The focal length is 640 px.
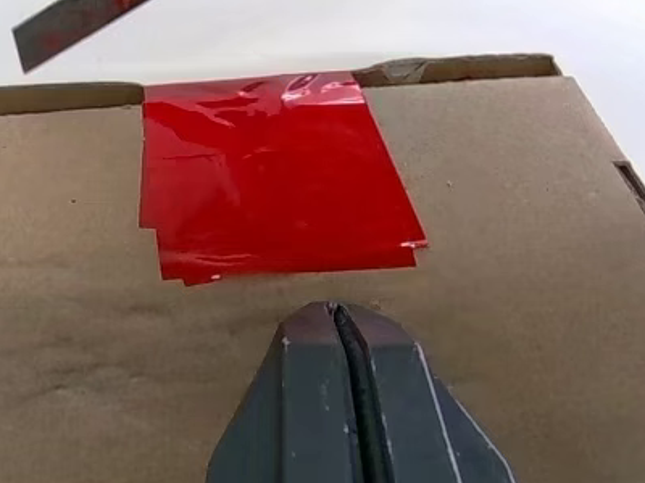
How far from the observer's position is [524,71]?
0.535ft

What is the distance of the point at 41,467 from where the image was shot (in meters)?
0.09

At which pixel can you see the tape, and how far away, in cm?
[270, 185], 12.2 cm

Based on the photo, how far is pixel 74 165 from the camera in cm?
12.0

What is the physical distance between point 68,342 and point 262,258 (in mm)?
35

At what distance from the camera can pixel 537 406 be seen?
0.10 m

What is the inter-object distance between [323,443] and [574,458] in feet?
0.18

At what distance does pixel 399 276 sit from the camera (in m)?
0.11

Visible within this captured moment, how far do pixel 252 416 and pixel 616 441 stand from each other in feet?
0.21

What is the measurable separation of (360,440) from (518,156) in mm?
89

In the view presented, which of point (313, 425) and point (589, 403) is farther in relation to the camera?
point (589, 403)

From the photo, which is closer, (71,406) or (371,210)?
(71,406)

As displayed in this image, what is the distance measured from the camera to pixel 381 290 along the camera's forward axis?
11.1cm

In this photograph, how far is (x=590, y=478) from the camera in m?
0.10

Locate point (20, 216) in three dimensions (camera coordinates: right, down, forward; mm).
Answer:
(-54, -5, 111)

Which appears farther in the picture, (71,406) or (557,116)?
(557,116)

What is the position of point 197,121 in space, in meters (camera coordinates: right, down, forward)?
(-0.026, -0.024, 0.130)

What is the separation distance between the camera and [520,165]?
0.14 metres
